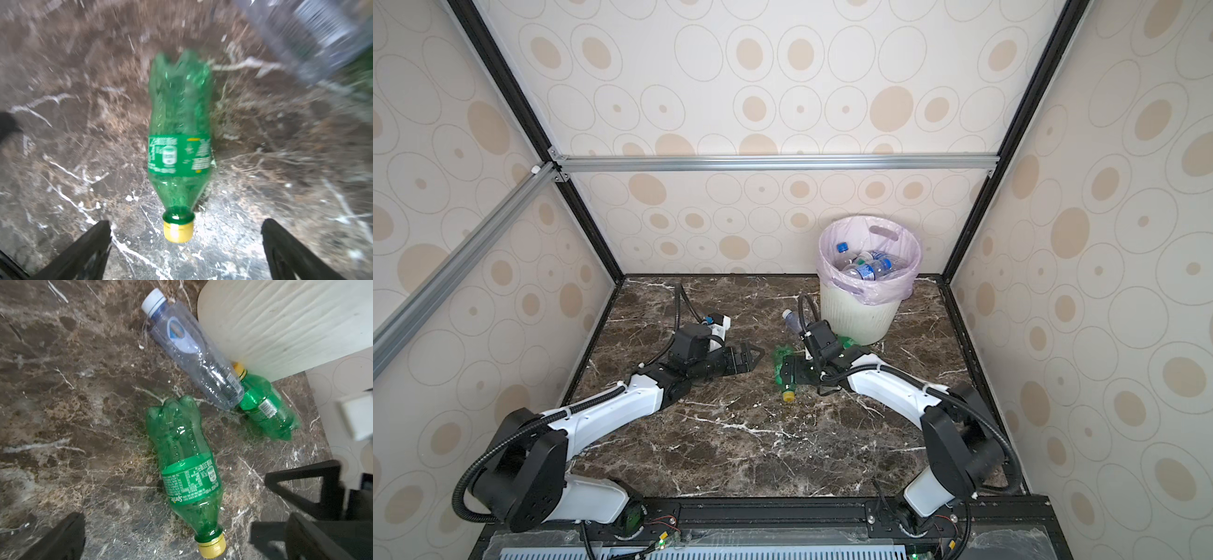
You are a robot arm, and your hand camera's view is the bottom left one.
> what depth is the green bottle at (185, 467) at
(A) 0.199 meters
(B) 0.058 meters
(C) 0.107 meters
(D) 0.031 meters
A
> How much jaw opening does the green bottle at (185, 467) require?
(A) 0.445 meters
(B) 0.225 meters
(C) 0.057 meters
(D) 0.113 meters
C
